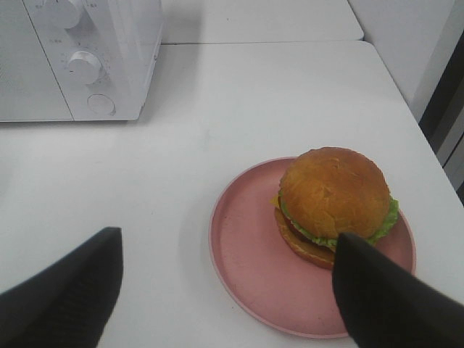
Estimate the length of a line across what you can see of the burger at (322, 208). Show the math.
True span ≈ 11.8 cm
Endpoints: (280, 233), (382, 173)
Span in the image = √((382 - 280)² + (233 - 173)²) = 118 px
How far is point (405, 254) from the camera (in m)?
0.365
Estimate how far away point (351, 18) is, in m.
0.756
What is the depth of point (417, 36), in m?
0.544
